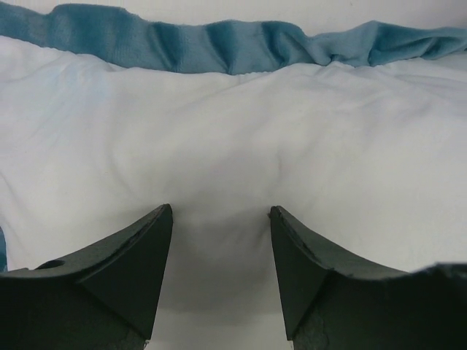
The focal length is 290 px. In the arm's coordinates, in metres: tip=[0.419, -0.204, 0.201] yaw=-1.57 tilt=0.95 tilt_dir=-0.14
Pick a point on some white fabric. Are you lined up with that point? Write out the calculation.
White fabric: at (357, 149)
Where the gripper would land, going straight down: (223, 207)
Error right in the image ≈ 0.073 m
Error up in the image ≈ 0.032 m
Image right, in the arm's axes = (cos(yaw), sin(yaw)) = (cos(-1.57), sin(-1.57)) = (0.001, -1.000)
Image up, in the arm's axes = (-sin(yaw), cos(yaw)) = (1.000, 0.001)
Move = error right × image right + error up × image up = 0.073 × (0.001, -1.000) + 0.032 × (1.000, 0.001) = (0.032, -0.073) m
Target = tip + move = (0.419, -0.204) + (0.032, -0.073) = (0.451, -0.277) m
Length of the move = √(0.032² + (-0.073)²) = 0.080 m
Lined up (within 0.02 m)? 0.080 ≥ 0.02, so no
